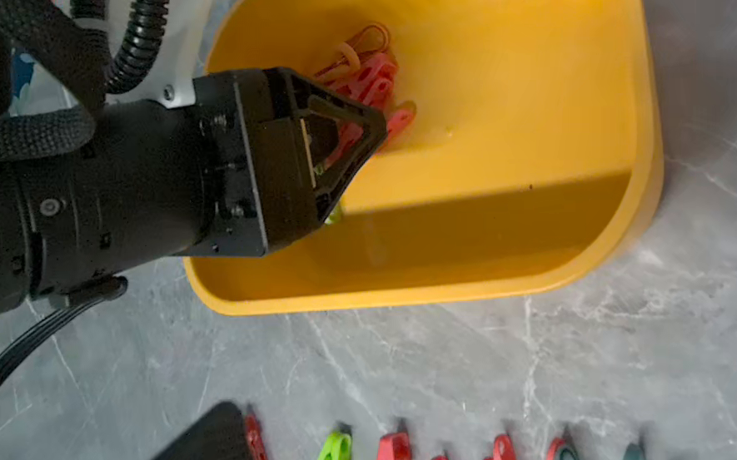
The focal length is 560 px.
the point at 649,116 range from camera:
6.5 in
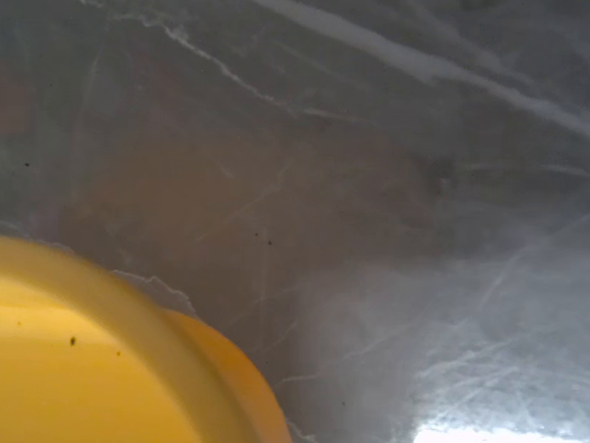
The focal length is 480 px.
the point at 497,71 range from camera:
4.5 in
